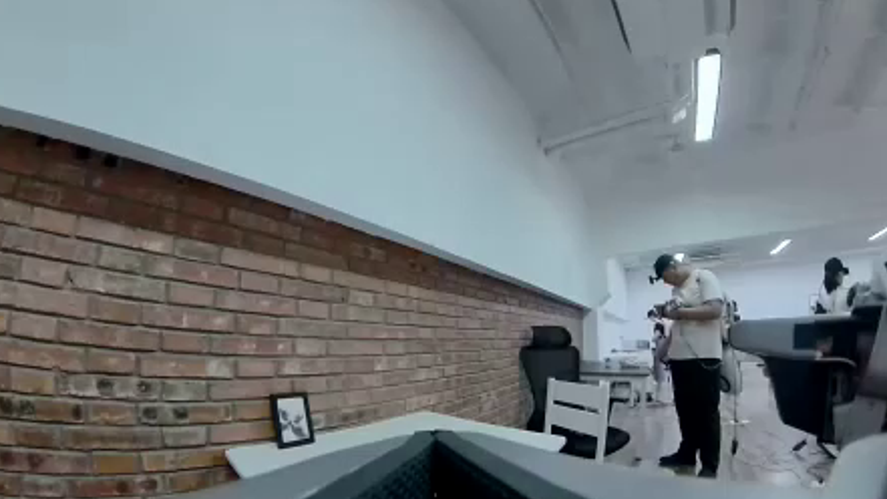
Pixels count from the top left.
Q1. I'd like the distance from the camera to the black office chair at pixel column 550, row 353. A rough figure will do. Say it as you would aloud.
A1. seventy-nine inches

